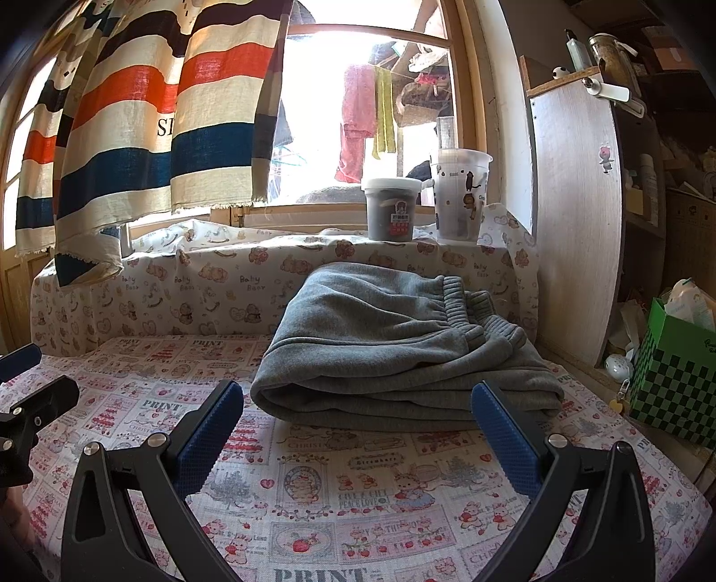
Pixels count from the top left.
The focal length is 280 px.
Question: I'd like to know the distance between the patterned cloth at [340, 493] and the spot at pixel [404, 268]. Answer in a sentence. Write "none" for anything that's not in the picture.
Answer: From the patterned cloth at [340, 493] to the spot at pixel [404, 268] it is 344 mm.

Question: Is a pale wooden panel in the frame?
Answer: Yes.

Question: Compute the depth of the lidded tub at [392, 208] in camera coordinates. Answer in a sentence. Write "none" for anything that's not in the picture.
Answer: The range from the camera to the lidded tub at [392, 208] is 426 mm.

